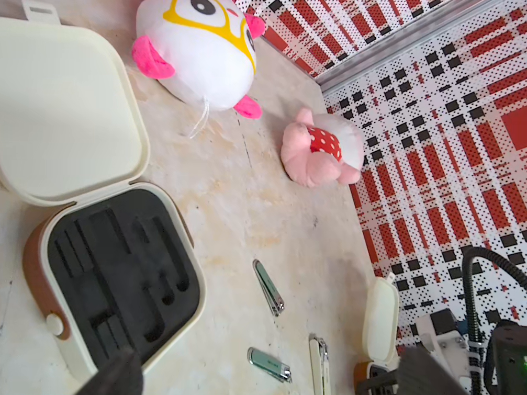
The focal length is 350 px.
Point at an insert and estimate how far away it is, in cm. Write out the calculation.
Pixel: (123, 270)
Edge pixels: (94, 204), (157, 349)
Apparent span = √((157 − 94)² + (349 − 204)²) = 158 px
True span ≈ 9.7 cm
Distance from the camera = focal length × true span ÷ apparent span = 350 × 9.7 ÷ 158 = 21.5 cm
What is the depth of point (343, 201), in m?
0.649
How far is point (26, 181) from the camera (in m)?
0.193
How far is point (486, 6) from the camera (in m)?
0.682
